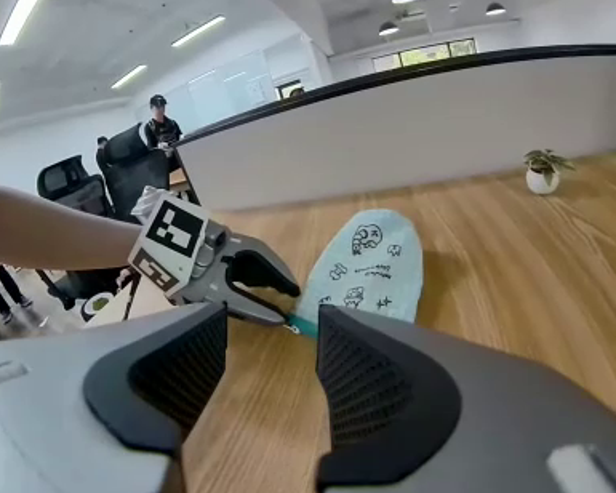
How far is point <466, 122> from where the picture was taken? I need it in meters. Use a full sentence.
The estimated depth of point <466, 122> from the camera is 0.445 m.
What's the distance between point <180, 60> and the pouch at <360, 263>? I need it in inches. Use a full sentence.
The distance from point <180, 60> to the pouch at <360, 263> is 258.5 in.
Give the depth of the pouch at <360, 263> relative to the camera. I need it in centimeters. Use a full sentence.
The depth of the pouch at <360, 263> is 30.8 cm.
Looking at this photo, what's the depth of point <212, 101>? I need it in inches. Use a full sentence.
From the lens, point <212, 101> is about 182.6 in away.
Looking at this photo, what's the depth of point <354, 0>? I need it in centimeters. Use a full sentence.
Point <354, 0> is at a depth of 406.4 cm.
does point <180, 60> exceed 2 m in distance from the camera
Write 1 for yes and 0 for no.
1
